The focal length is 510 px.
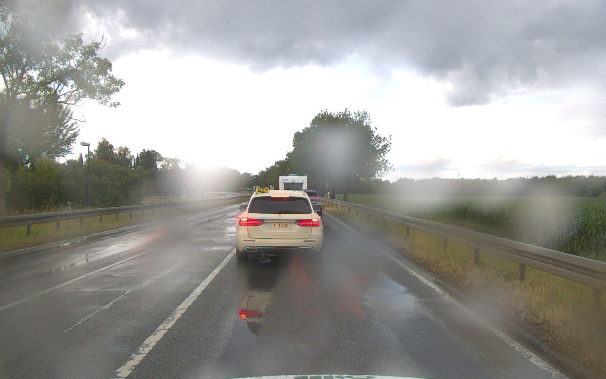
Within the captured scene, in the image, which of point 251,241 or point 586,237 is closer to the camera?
point 251,241

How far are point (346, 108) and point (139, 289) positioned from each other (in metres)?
57.6

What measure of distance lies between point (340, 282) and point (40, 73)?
74.4ft

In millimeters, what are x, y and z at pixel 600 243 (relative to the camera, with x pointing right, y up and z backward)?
(10436, -1955, -18155)

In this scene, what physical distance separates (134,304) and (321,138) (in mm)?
56070

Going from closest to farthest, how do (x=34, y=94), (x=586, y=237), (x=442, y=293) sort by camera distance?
(x=442, y=293), (x=586, y=237), (x=34, y=94)

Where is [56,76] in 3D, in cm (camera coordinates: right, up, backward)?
(-1240, 516, -2513)

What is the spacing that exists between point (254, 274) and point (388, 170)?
2143 inches

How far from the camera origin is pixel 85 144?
33675 millimetres

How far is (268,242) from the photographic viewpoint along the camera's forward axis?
9.81m

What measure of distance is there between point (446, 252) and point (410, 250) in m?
1.41

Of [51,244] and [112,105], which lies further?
[112,105]

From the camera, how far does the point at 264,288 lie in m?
9.68

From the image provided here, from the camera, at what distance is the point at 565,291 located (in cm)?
688

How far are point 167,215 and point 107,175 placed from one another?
99.8 feet

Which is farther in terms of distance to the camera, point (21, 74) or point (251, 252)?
point (21, 74)

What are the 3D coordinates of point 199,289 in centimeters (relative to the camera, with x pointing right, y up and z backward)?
(-166, -150, -780)

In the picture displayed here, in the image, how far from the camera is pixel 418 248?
1242 centimetres

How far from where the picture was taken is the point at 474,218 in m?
31.7

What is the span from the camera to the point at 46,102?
22486 millimetres

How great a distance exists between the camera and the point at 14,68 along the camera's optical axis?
82.3ft

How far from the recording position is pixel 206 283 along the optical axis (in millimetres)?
8268

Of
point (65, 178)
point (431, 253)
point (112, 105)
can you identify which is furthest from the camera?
point (65, 178)
